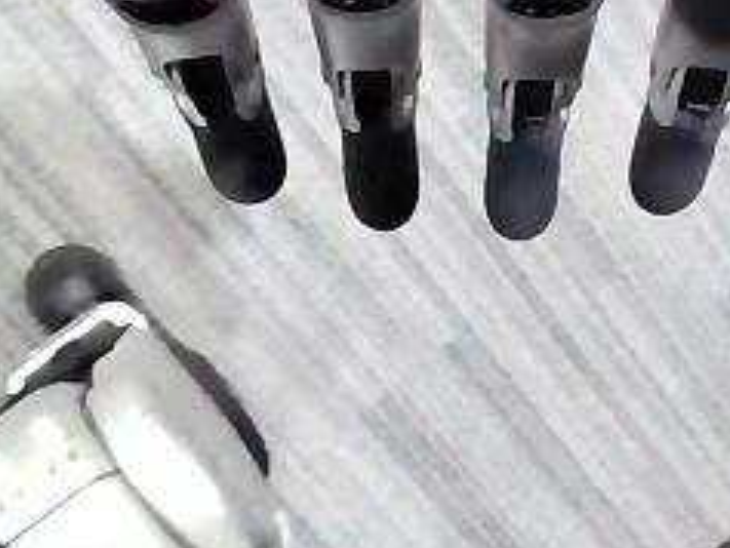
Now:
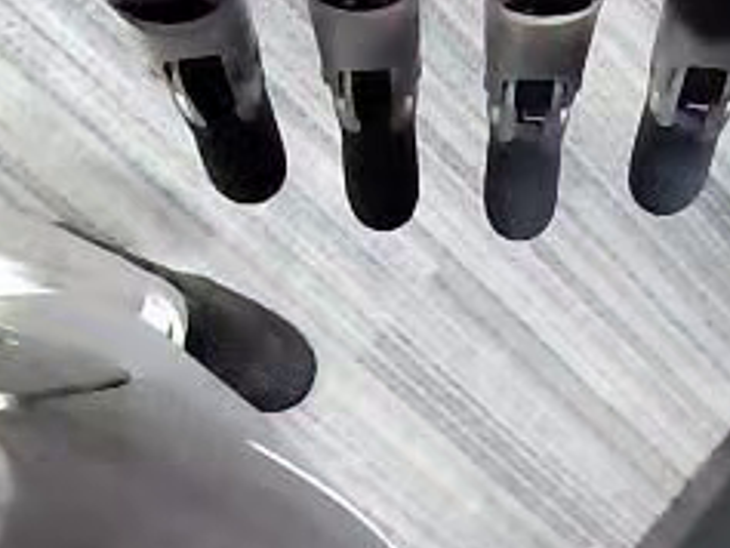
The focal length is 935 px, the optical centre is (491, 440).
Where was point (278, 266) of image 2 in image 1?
[294, 311]
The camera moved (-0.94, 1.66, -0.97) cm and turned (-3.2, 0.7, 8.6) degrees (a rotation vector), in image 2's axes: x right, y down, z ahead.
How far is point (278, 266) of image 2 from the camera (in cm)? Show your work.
In image 1: (294, 311)
Lens distortion: small
With the camera's turn undone = (294, 311) rotated by (3.2, -0.7, -8.6) degrees = (259, 289)
Disparity in y = 289 - 266 = 23 px
Pixels from centre = 289 - 440 = -151 px
Depth = (focal length * move down - pixels from centre * move ahead) / disparity = (935 * 1.66 - (-151) * (-0.97)) / 23 = (1552.1 - 146.47) / 23 = 1405.63 / 23 = 61.1 cm
